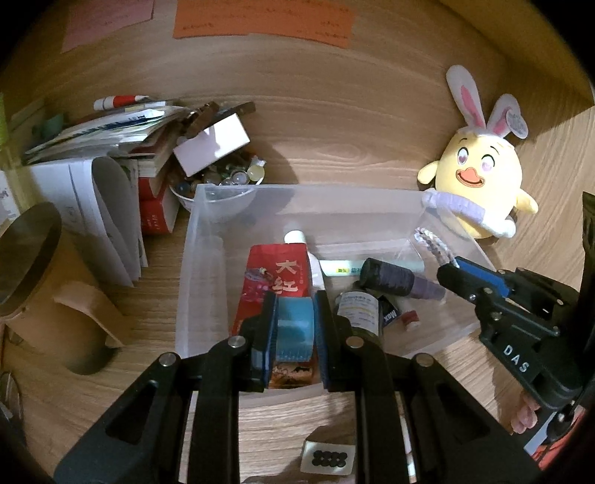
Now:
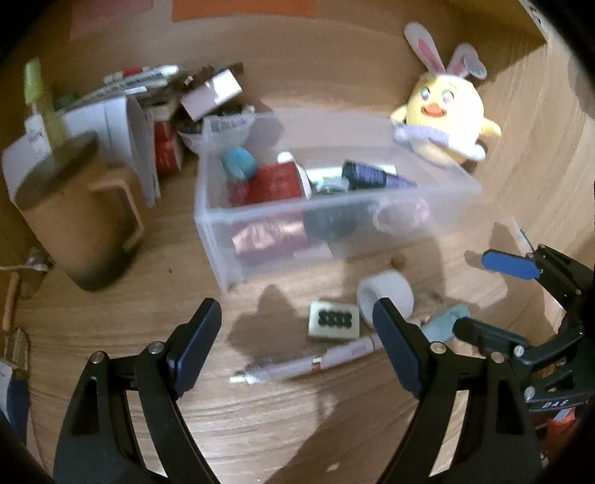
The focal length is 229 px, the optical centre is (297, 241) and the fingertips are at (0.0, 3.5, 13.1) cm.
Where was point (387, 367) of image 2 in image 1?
out of view
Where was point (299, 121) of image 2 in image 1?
[314, 193]
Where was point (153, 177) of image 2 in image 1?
[139, 244]
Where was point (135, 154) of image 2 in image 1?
[110, 228]
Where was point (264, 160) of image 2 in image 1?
[270, 234]
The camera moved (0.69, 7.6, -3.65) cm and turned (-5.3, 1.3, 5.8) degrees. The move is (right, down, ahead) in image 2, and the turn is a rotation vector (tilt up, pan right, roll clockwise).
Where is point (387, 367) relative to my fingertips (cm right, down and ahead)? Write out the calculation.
Same point in image 1: out of view, so can't triangulate
Depth ~ 13.6 cm
Right of the camera ~ 6.4 cm
Down from the camera ~ 9.0 cm
From the fingertips = (right, down, depth) - fingertips = (6.4, 9.0, 13.6) - (0.0, 3.5, 13.1) = (6.4, 5.5, 0.5) cm
Between the fingers? no
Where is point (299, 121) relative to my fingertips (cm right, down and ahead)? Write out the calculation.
Same point in image 1: (314, 193)
Lens distortion: too large to triangulate
Depth ~ 23.9 cm
Right of the camera ~ 0.3 cm
Down from the camera ~ -13.8 cm
From the fingertips = (right, down, depth) - fingertips = (0.3, -13.8, 23.9) - (0.0, 3.5, 13.1) = (0.3, -17.3, 10.8) cm
Between the fingers? no
